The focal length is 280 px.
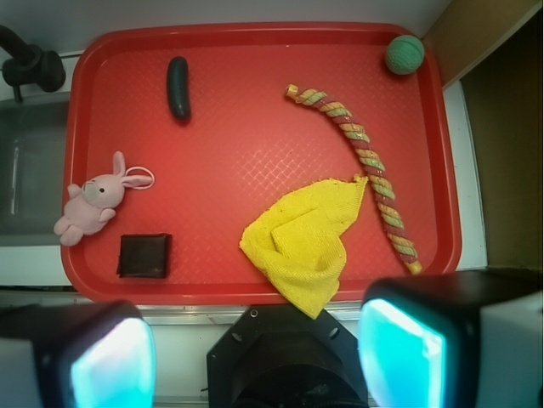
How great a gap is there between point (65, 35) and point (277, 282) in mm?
359

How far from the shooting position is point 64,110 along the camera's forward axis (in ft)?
0.995

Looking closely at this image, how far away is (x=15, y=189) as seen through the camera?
0.962 feet

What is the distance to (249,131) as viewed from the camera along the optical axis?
0.975 ft

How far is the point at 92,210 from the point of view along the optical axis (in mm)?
266

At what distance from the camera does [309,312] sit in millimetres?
252

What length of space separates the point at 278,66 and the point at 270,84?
23mm

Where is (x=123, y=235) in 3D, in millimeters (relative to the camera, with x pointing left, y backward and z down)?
(132, -271, 27)

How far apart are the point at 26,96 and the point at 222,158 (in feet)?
0.816

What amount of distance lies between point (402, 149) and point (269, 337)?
238 mm

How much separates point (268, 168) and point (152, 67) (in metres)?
0.173

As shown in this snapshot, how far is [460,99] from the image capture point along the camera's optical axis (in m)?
0.314

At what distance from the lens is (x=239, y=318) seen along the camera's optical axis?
0.265m

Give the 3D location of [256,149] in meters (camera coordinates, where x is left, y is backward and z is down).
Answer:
(0.002, -0.296, -0.062)

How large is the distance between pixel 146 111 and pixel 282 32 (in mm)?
172

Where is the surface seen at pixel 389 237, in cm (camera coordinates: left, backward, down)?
(-13.2, -27.8, 2.9)

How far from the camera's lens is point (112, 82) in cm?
30.2

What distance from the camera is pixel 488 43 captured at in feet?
0.733
